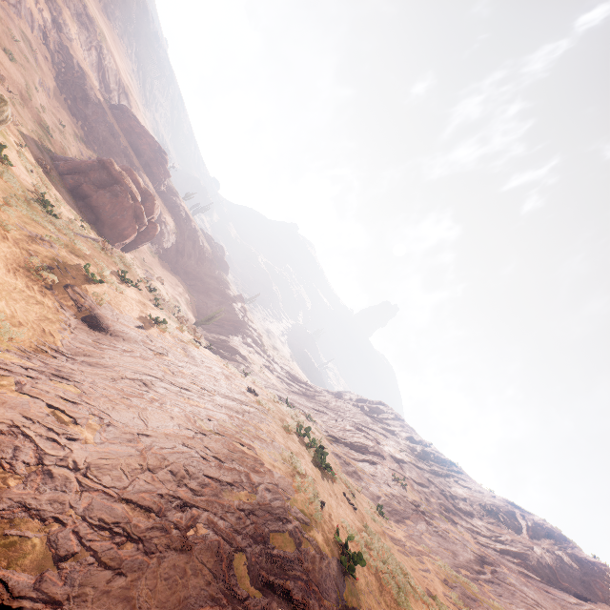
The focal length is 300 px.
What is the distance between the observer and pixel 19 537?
3.14m

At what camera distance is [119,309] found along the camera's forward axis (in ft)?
36.1

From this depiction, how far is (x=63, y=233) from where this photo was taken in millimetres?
12414

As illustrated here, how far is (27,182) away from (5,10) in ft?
101

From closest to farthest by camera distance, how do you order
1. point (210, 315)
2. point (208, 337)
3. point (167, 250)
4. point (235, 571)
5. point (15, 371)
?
1. point (235, 571)
2. point (15, 371)
3. point (210, 315)
4. point (208, 337)
5. point (167, 250)

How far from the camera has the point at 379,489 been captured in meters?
19.0

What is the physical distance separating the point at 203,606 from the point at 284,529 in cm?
185

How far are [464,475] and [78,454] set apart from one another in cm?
4404

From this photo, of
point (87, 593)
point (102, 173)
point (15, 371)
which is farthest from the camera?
point (102, 173)

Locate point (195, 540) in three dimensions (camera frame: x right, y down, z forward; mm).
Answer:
(-1530, 3308, 4277)

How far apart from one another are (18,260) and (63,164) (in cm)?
1965

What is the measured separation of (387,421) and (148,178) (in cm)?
5523

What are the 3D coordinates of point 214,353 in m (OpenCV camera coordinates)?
(-11.29, 6.03, 38.22)

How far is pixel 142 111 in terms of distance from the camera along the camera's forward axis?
6769 centimetres

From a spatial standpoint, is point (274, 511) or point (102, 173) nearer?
point (274, 511)

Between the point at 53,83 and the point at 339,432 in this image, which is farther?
the point at 53,83

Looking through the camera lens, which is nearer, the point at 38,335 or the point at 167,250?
the point at 38,335

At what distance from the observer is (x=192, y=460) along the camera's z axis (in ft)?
18.2

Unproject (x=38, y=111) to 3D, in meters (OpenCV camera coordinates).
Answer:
(-23.15, -16.85, 26.50)

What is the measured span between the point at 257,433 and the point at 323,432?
1947 centimetres

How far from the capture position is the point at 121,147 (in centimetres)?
4472

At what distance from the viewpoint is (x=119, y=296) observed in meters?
11.7

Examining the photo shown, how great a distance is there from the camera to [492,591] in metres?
14.1
